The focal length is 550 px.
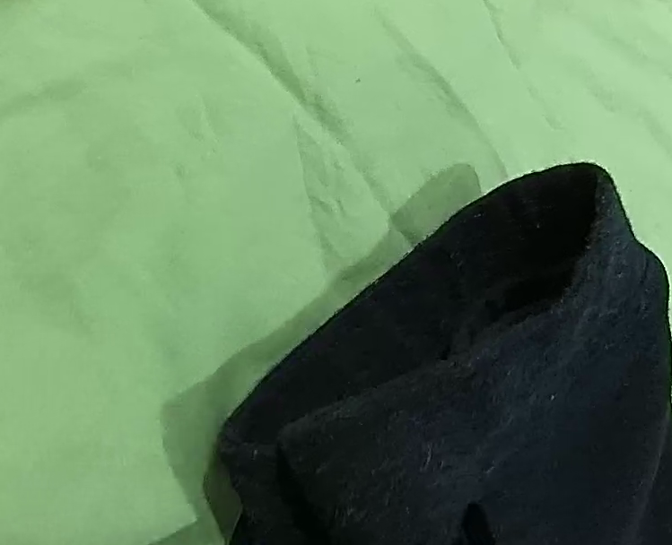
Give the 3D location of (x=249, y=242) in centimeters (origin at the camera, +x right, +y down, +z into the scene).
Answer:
(-2.0, -0.7, 12.9)

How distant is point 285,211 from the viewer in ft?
0.445

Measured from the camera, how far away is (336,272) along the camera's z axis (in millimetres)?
141

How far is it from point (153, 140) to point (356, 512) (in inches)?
3.60

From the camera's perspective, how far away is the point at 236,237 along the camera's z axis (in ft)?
0.419

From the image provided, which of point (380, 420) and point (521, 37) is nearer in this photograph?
point (380, 420)

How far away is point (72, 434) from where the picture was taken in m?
0.100

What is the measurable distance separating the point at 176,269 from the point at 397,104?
0.273ft

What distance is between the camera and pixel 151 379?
0.366 feet

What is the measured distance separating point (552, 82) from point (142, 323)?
18.4 centimetres

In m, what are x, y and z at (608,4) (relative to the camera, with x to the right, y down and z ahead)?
(0.135, -0.145, 0.236)

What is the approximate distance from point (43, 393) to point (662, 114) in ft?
1.014

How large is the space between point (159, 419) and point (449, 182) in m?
0.109

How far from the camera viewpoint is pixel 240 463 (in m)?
0.108

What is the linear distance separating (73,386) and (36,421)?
11 mm

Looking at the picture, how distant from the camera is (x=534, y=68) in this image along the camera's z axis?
202 millimetres

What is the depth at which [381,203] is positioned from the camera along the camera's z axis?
0.152m

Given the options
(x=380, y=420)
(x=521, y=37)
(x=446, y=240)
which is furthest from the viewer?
(x=521, y=37)

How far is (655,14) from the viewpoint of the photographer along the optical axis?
0.830ft

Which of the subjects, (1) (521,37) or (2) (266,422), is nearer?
(2) (266,422)

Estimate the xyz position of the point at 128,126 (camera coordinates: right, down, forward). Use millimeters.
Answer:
(-47, -34, 117)

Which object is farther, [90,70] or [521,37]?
[521,37]

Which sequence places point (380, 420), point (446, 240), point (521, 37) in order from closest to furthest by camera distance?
point (380, 420) < point (446, 240) < point (521, 37)
